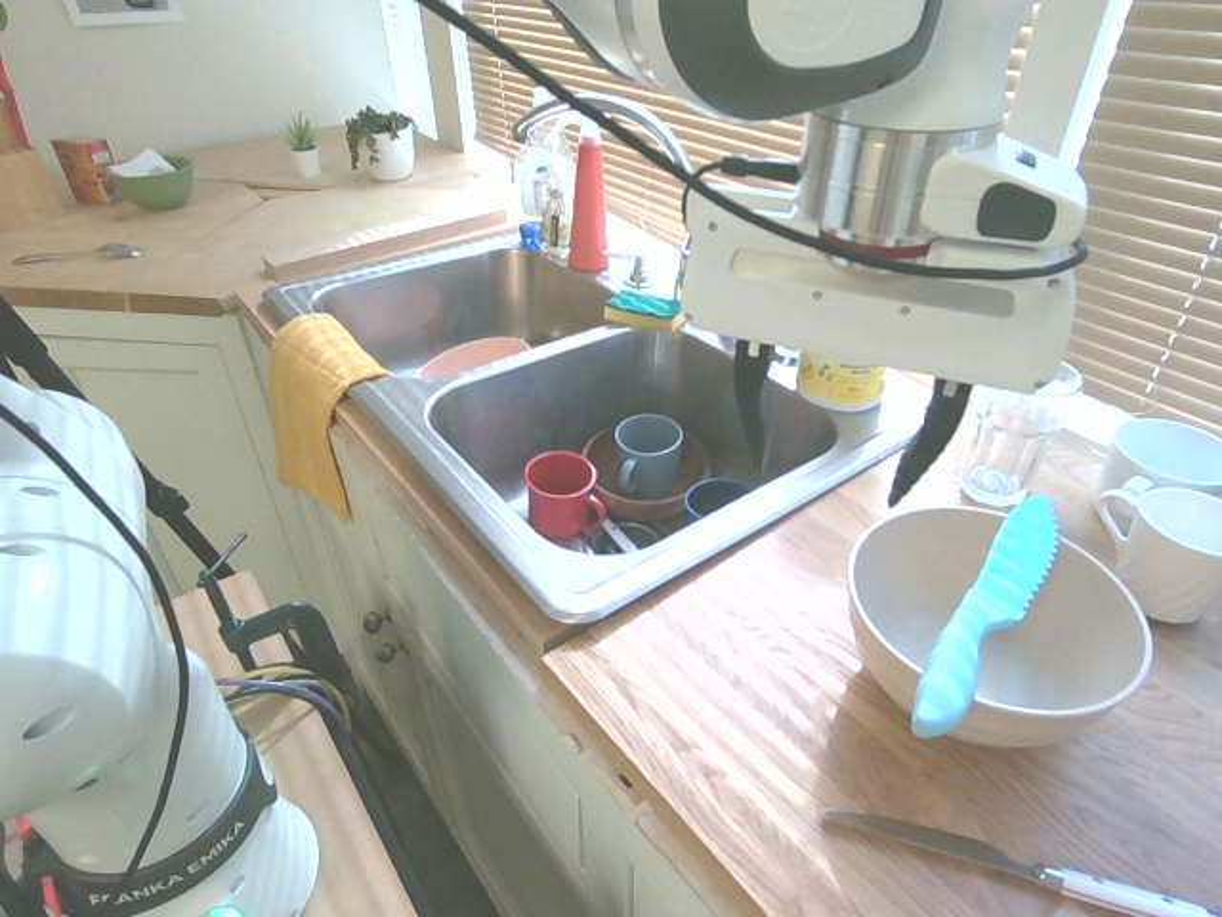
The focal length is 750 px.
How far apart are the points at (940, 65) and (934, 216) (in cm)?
6.0
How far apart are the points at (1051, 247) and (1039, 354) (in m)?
0.057
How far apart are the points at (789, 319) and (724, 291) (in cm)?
3.9
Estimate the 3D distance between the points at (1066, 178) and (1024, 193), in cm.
3.0
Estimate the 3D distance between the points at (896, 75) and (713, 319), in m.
0.164
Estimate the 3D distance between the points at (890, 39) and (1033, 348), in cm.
16.8
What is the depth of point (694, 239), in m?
0.408
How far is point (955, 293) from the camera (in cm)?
36.5
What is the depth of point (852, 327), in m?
0.394
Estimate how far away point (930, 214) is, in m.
0.328
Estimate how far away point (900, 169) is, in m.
0.321
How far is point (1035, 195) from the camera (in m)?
0.313
